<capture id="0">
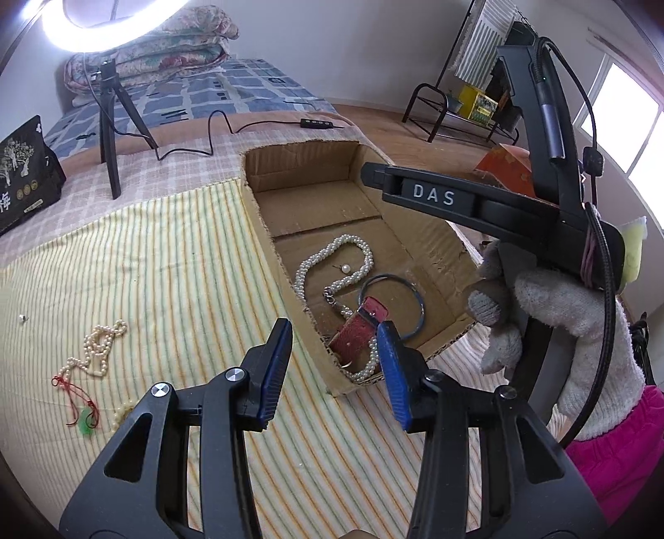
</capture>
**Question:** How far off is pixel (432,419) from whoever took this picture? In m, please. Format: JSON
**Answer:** {"result_m": 0.061}

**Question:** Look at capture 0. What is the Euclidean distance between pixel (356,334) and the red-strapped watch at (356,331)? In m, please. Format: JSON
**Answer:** {"result_m": 0.002}

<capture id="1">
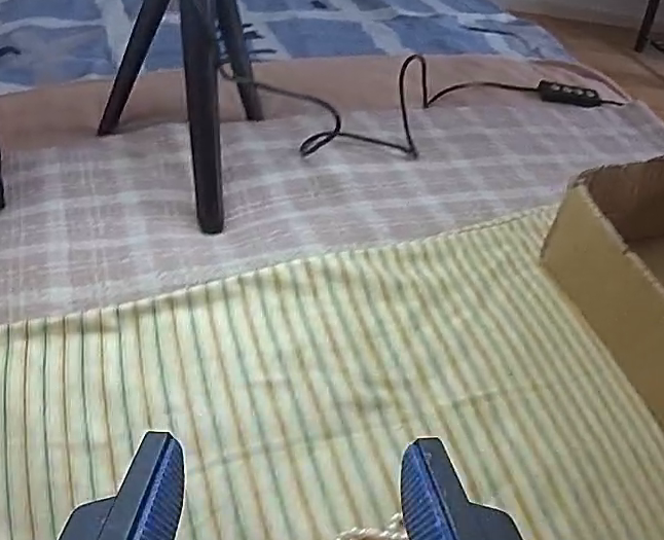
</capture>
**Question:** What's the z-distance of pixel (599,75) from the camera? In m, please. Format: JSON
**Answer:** {"result_m": 0.664}

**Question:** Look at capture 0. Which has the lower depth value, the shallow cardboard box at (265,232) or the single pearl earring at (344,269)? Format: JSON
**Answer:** {"result": "shallow cardboard box"}

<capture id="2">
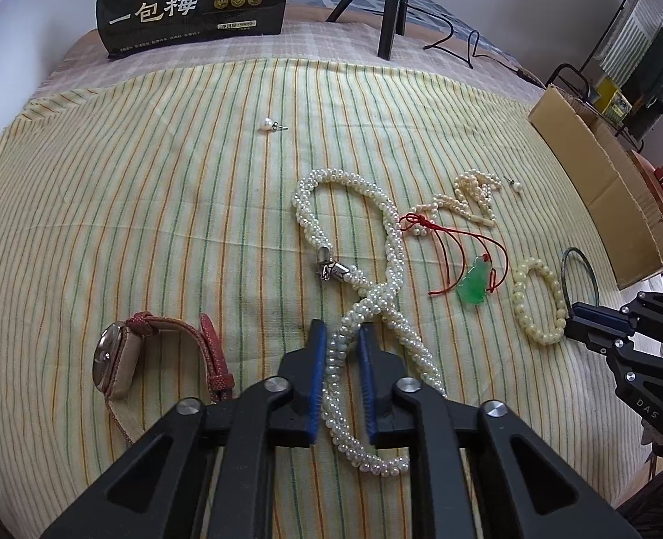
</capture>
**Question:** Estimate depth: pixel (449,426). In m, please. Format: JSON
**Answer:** {"result_m": 0.060}

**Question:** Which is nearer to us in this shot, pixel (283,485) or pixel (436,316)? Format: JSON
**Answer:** {"result": "pixel (283,485)"}

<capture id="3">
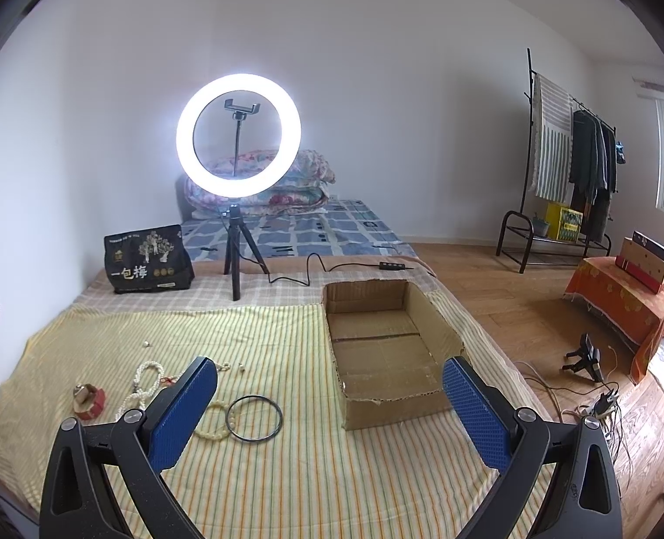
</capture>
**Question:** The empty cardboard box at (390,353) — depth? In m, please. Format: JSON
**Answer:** {"result_m": 0.391}

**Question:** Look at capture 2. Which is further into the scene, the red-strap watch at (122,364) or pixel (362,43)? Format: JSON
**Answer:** {"result": "pixel (362,43)"}

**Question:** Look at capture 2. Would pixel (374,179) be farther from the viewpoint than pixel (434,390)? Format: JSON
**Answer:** {"result": true}

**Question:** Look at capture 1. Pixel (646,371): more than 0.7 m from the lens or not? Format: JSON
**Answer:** {"result": false}

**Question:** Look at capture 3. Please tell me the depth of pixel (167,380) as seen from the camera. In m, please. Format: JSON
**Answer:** {"result_m": 0.312}

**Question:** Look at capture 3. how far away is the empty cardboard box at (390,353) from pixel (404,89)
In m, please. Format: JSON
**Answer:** {"result_m": 1.764}

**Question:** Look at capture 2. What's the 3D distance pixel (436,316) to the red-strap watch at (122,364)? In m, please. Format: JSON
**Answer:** {"result_m": 0.142}

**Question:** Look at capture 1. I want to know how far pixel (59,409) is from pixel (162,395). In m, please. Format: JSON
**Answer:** {"result_m": 0.048}

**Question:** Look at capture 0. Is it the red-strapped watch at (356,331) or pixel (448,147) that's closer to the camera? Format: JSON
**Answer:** {"result": "red-strapped watch at (356,331)"}

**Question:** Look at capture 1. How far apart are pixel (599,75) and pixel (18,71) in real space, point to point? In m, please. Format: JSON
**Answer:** {"result_m": 0.617}

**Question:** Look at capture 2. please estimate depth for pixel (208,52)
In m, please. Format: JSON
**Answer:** {"result_m": 0.209}

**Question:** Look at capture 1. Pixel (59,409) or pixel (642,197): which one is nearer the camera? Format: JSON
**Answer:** {"result": "pixel (59,409)"}

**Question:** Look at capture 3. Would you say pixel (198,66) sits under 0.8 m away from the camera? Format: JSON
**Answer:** {"result": false}

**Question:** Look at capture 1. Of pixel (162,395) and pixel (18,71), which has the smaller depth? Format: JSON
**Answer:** {"result": "pixel (162,395)"}

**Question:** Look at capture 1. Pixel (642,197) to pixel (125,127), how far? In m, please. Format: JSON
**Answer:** {"result_m": 0.366}

